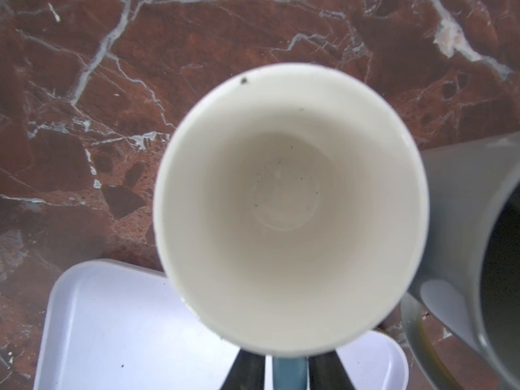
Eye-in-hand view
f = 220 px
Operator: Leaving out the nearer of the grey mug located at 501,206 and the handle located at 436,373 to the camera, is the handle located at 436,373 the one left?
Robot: yes
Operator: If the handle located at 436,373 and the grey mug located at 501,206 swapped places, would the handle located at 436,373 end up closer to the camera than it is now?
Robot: yes
